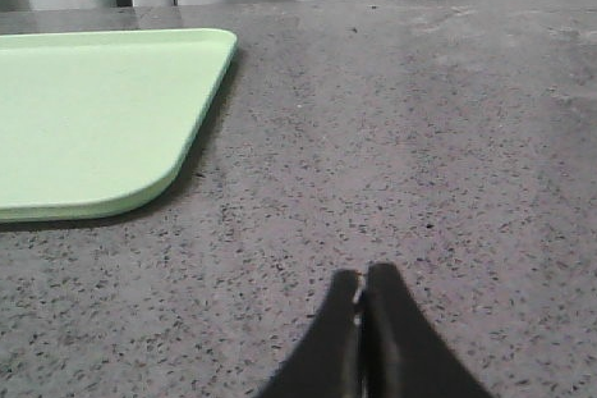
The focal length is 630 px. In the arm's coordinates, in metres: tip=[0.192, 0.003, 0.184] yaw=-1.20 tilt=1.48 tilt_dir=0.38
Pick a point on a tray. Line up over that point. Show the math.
Tray: at (72, 119)
Spot straight below the gripper: below the image
Offset right in the image ~ -0.189 m
Offset up in the image ~ 0.264 m
Image right, in the arm's axes = (cos(yaw), sin(yaw)) = (cos(-1.20), sin(-1.20)) = (0.362, -0.932)
Image up, in the arm's axes = (-sin(yaw), cos(yaw)) = (0.932, 0.362)
Move = offset right * image right + offset up * image up = -0.189 * (0.362, -0.932) + 0.264 * (0.932, 0.362) = (0.178, 0.272) m
Target = tip + move = (0.192, 0.003) + (0.178, 0.272) = (0.370, 0.275) m
Length of the move = sqrt(0.178**2 + 0.272**2) = 0.325 m
Lined up already (within 0.02 m)? 0.325 >= 0.02, so no
